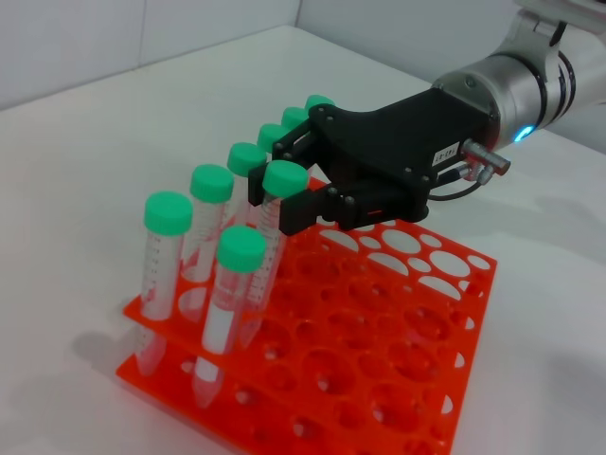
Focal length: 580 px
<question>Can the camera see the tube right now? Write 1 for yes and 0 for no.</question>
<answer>1</answer>
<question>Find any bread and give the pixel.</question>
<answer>Not in frame</answer>
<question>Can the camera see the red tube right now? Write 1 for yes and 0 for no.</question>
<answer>0</answer>
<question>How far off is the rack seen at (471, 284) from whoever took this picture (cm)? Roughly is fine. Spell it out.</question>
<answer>Thirty-nine centimetres</answer>
